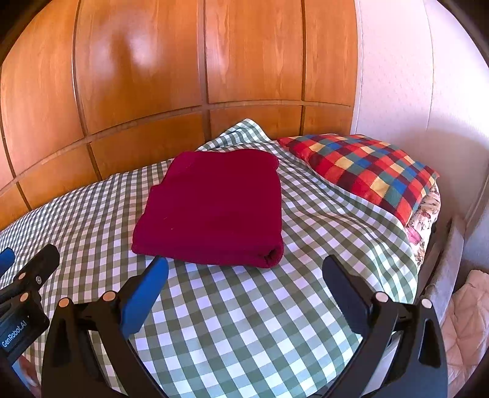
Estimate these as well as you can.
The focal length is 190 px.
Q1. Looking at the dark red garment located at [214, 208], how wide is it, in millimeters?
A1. 194 mm

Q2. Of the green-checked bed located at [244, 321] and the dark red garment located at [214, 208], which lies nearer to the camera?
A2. The green-checked bed

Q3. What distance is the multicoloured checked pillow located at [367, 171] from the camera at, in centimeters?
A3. 36.5 cm

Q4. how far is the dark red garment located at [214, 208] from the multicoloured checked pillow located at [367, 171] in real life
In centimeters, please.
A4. 36.4 cm

